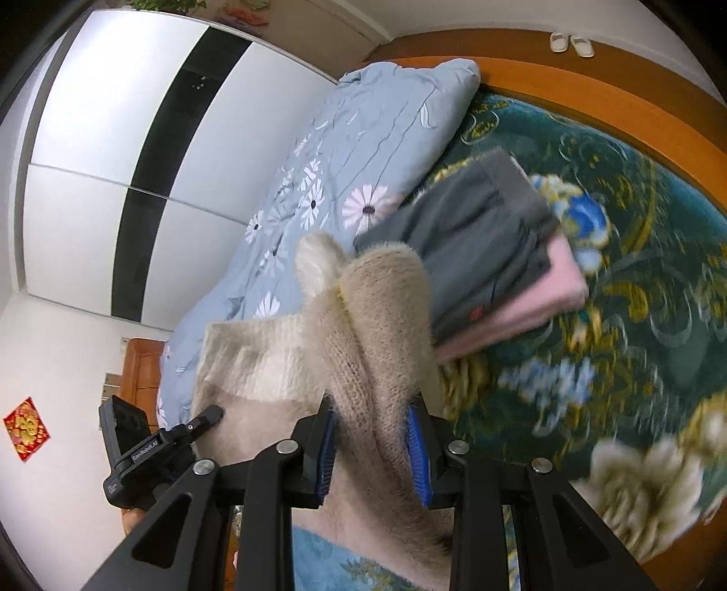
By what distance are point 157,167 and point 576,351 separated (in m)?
1.927

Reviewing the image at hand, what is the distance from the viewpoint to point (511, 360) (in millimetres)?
337

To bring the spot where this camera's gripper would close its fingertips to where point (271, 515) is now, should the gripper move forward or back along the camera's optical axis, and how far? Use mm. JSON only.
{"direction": "back", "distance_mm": 76}

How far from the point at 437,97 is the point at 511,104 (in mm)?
154

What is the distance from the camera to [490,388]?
1.152 ft

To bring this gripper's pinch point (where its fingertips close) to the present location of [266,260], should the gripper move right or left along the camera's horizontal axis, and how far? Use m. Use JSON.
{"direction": "left", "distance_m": 0.376}

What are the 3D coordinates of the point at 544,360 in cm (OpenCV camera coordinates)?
(22.4, 5.3, 30.2)

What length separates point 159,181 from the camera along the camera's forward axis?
116.6 cm

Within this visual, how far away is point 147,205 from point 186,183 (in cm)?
29.6

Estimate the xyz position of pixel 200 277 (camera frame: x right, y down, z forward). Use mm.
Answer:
(-1192, -288, 1728)

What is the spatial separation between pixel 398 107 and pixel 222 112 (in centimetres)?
121.1

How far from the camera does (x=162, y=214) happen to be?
1.310 m

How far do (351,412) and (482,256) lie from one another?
257 mm

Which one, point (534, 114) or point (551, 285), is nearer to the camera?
point (551, 285)

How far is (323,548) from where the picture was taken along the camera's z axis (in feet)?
1.771

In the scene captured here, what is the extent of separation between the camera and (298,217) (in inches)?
33.16

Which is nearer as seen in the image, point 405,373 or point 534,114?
point 405,373

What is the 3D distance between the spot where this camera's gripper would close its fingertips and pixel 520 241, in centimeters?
25.8

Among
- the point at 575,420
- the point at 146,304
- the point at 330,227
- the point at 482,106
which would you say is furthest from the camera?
the point at 146,304

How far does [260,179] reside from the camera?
57.82 inches

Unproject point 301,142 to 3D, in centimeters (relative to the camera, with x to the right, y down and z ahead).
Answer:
(-30.9, -81.9, 109.0)

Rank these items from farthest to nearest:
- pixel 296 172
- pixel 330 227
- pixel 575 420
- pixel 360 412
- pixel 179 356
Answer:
1. pixel 179 356
2. pixel 296 172
3. pixel 330 227
4. pixel 575 420
5. pixel 360 412

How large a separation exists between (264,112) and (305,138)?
48.3 cm

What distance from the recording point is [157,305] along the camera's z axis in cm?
169.5

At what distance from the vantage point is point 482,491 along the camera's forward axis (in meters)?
0.060

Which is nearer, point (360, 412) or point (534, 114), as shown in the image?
point (360, 412)

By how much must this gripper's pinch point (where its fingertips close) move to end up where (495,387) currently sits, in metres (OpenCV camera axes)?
(0.172, 0.057, 0.216)
